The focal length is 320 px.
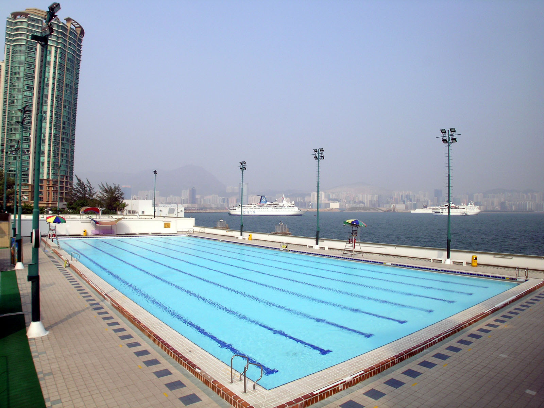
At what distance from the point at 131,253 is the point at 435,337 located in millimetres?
17627

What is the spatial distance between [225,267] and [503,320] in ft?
37.0

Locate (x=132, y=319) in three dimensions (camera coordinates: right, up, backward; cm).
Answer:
(-316, -261, -729)

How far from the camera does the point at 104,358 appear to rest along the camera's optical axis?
17.4 feet

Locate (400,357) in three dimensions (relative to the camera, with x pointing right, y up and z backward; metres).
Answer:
(2.18, -2.63, -5.49)

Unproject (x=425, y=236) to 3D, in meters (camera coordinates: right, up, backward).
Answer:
(22.55, -4.83, -47.38)

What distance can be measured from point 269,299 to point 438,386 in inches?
254

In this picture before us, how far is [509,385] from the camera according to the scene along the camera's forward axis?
457 centimetres

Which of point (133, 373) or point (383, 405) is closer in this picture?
point (383, 405)

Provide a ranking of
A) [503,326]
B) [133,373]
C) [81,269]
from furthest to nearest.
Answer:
[81,269] > [503,326] > [133,373]

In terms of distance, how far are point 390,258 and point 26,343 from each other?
15.6m

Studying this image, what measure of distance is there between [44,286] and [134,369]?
7.77 metres

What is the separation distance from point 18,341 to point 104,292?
364 cm

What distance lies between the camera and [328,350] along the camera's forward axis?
6.53 m

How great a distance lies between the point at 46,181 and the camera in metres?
72.2

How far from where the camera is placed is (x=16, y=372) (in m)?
4.81

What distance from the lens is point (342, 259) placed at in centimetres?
1752

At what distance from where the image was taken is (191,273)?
559 inches

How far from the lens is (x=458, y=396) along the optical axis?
427 cm

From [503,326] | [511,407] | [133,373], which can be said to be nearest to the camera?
[511,407]

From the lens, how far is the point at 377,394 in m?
4.37

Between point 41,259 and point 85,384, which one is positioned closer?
point 85,384

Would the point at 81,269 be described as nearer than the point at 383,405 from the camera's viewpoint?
No
